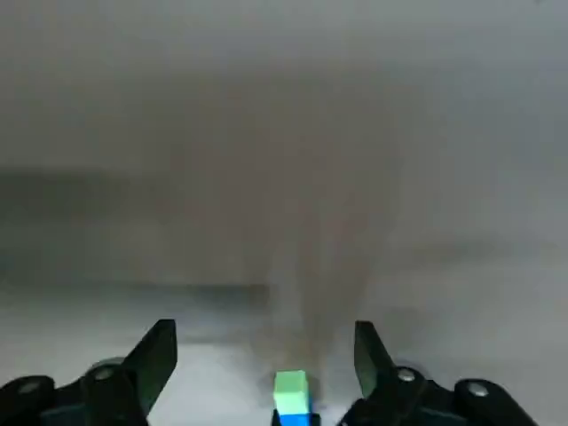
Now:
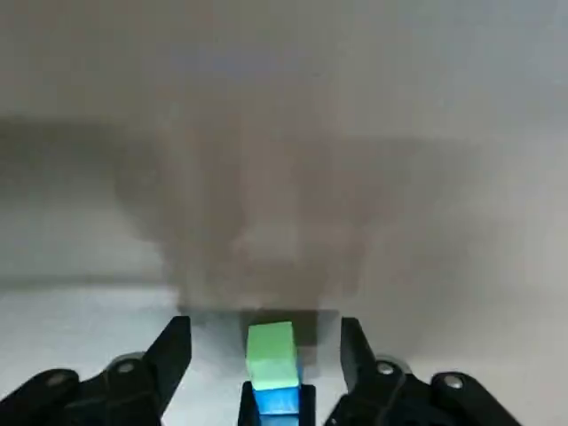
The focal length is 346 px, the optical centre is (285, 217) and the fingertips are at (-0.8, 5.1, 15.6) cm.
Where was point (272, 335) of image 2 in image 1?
[291, 376]
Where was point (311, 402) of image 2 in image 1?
[317, 423]
